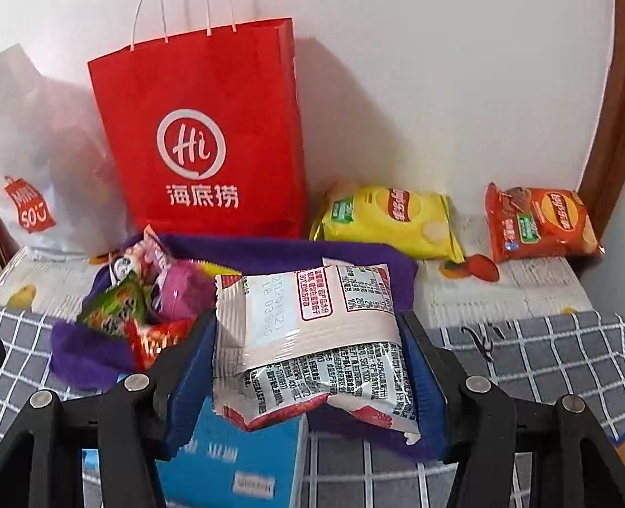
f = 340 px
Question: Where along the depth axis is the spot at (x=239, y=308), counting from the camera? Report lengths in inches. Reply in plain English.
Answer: Roughly 4.4 inches from the viewpoint.

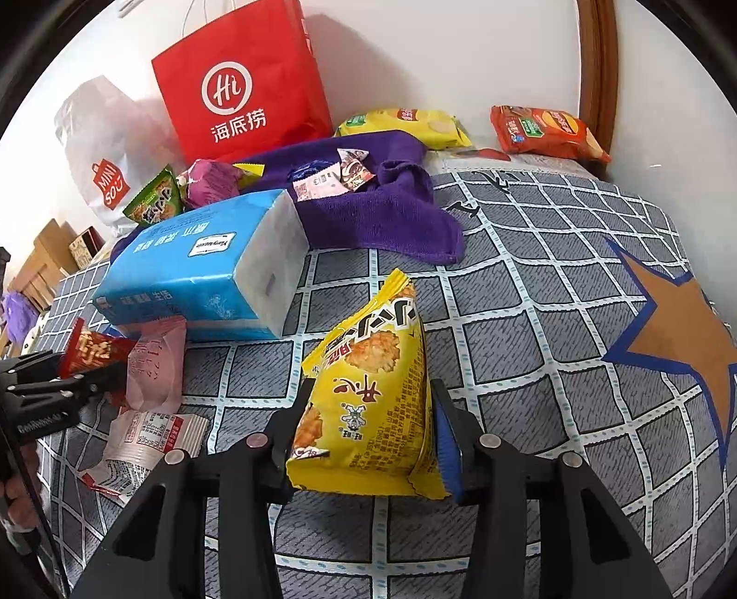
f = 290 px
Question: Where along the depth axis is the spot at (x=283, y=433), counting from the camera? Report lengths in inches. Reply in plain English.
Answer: Roughly 3.0 inches from the viewpoint.

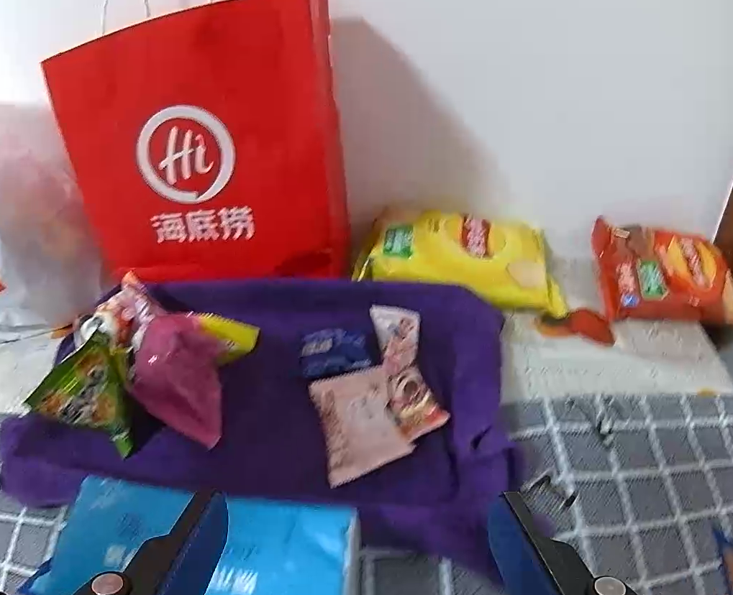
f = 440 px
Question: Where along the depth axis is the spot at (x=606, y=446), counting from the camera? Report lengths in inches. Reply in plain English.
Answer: Roughly 10.3 inches from the viewpoint.

